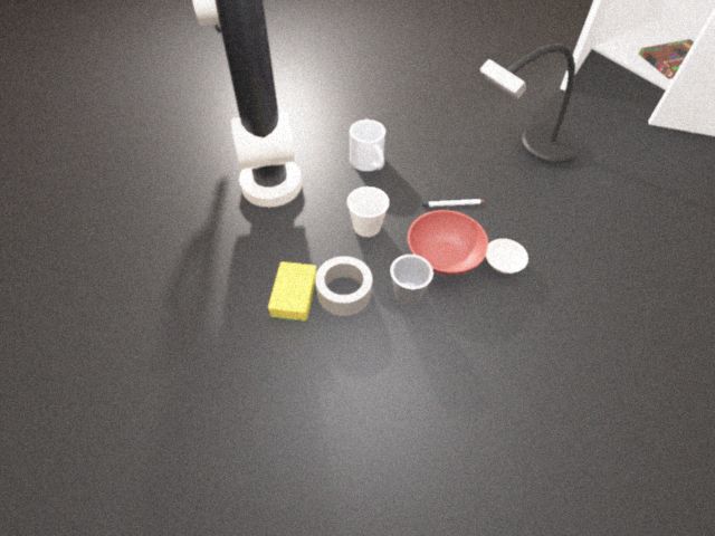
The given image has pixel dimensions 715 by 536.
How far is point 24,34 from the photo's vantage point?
1528 mm

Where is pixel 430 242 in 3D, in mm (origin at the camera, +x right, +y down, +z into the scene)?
(155, -53, 1033)

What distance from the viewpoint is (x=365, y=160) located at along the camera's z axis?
3.754ft

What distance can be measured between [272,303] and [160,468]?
0.321 meters

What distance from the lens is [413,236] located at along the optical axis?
1012 mm

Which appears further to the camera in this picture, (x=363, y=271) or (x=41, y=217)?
(x=41, y=217)

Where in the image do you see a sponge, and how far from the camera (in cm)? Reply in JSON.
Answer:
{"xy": [293, 292], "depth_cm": 91.5}

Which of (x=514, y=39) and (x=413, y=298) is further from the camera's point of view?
(x=514, y=39)

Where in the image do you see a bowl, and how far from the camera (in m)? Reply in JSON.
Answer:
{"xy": [448, 241], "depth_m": 1.036}

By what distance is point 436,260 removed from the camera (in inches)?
39.60

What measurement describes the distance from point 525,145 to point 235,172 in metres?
0.713

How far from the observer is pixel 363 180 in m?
1.151

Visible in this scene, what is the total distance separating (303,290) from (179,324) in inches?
9.46

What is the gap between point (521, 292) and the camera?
3.171ft

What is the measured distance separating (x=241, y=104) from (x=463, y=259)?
533 millimetres

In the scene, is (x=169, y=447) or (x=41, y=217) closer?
(x=169, y=447)

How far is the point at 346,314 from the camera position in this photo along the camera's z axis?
92.6cm

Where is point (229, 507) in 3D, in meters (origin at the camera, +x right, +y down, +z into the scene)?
(-0.191, 0.358, 0.730)

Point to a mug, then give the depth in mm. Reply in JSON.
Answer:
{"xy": [366, 151], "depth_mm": 1123}

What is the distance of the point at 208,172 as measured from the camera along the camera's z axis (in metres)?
1.162
